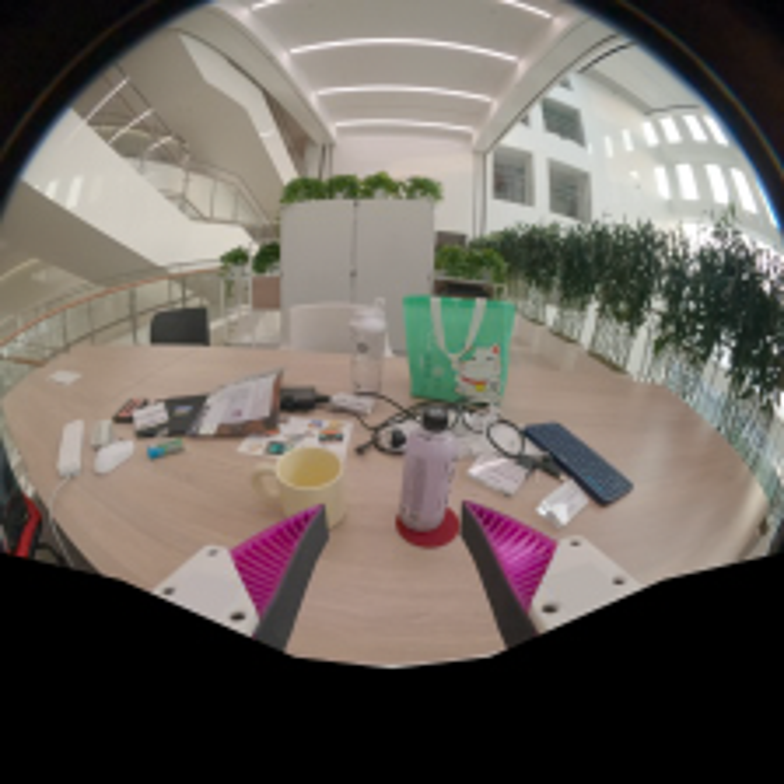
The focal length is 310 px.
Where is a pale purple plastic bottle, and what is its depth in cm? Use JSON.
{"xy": [432, 449], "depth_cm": 34.2}
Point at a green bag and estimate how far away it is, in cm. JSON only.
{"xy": [460, 348], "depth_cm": 70.7}
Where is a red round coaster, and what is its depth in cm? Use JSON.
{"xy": [446, 530], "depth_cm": 39.6}
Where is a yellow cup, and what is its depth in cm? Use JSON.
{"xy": [306, 477], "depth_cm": 43.3}
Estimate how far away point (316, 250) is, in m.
2.791
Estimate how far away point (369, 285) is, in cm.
292.4
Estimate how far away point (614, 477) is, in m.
0.475
